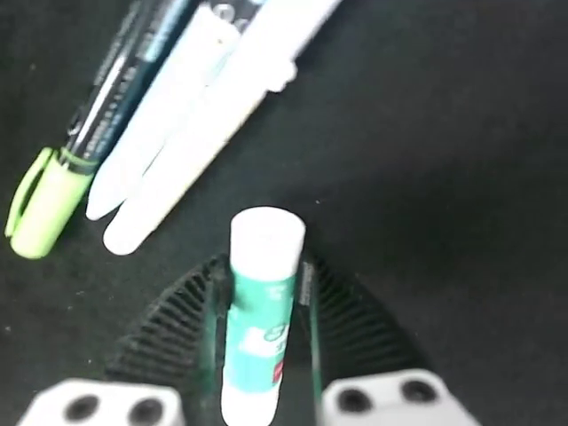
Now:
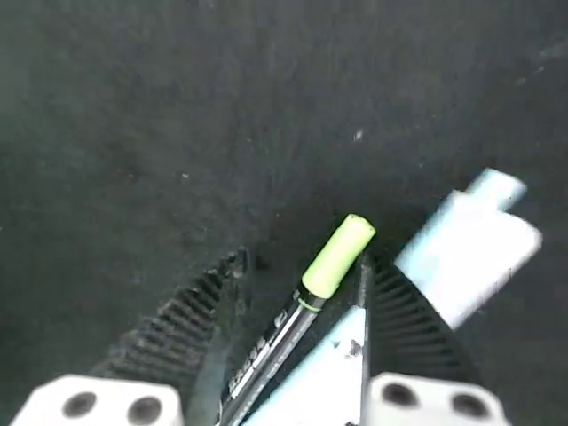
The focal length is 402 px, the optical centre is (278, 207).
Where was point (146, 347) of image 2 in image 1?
on the gripper
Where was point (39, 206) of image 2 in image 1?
out of view
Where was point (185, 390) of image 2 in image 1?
on the gripper
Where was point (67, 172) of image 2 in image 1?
out of view
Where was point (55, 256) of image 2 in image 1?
out of view
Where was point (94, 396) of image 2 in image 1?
on the gripper
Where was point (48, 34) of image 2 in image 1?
out of view
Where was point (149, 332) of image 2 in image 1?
on the gripper
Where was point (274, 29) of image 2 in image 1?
out of view
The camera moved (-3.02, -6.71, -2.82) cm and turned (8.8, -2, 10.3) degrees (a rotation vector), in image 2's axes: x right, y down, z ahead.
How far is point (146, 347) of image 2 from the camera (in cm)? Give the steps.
Match in image 1: it moves with the camera, so can't triangulate
Estimated depth ≈ 9.0 cm
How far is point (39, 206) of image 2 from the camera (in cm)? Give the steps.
Match in image 1: out of view, so can't triangulate
Estimated depth ≈ 12.6 cm
